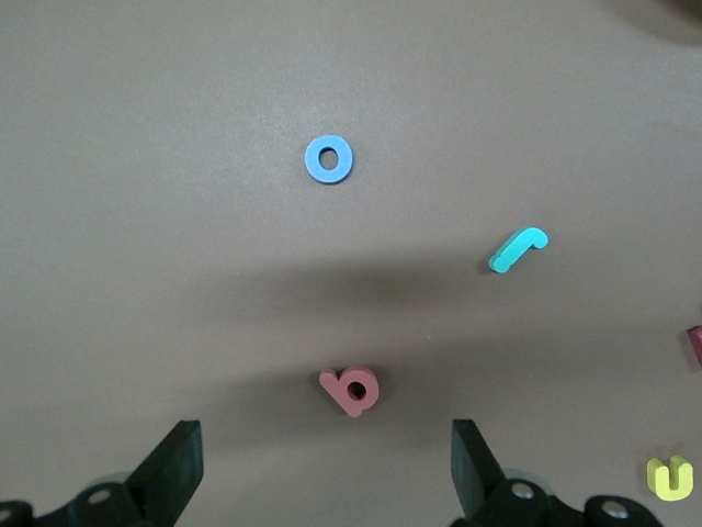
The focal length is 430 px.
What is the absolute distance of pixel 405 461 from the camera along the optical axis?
25.3 centimetres

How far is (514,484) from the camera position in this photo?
0.106 metres

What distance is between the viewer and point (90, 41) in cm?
21.5

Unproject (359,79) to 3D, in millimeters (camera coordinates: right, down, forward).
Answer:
(3, -99, 222)

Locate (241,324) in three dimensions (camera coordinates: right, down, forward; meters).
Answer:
(-0.063, 0.031, 0.237)

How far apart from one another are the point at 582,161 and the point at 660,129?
46mm

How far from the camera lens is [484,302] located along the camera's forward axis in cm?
24.1

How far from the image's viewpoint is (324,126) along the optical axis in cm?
22.4

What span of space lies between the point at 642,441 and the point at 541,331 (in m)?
0.098

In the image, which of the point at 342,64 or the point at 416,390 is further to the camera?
the point at 416,390

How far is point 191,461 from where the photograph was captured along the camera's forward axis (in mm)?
141

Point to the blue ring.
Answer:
[328, 158]

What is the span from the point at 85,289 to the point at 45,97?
10.2 cm

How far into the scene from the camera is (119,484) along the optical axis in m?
0.109

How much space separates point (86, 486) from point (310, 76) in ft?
0.875

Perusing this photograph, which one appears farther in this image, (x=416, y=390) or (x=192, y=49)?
(x=416, y=390)

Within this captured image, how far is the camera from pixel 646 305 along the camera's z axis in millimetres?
245

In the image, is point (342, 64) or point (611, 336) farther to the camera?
point (611, 336)
